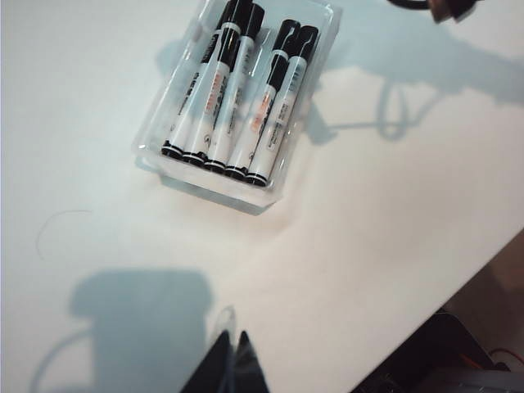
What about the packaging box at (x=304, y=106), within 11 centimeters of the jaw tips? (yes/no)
no
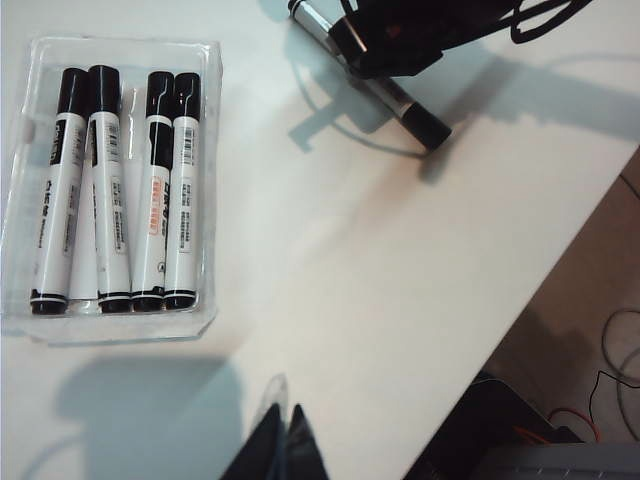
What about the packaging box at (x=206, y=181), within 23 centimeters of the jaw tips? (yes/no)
yes
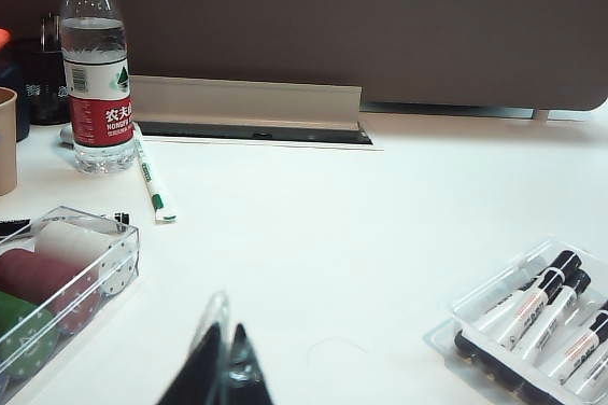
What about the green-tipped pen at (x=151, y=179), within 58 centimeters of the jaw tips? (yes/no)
yes
